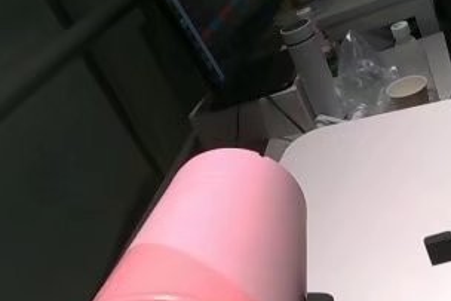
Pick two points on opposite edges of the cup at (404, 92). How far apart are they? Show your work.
Actual span ~ 7.1 cm
Endpoints: (388, 96), (427, 87)
Span in the image = sqrt((427 - 388)**2 + (96 - 87)**2) = 40 px
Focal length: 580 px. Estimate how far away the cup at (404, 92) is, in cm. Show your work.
Depth = focal length * actual span / span in the image = 580 * 7.1 / 40 = 103.0 cm
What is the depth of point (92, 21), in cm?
108.5
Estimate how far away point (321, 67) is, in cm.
118.5
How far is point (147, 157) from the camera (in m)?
1.522
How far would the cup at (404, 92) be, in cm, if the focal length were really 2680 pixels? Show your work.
Depth = focal length * actual span / span in the image = 2680 * 7.1 / 40 = 475.7 cm
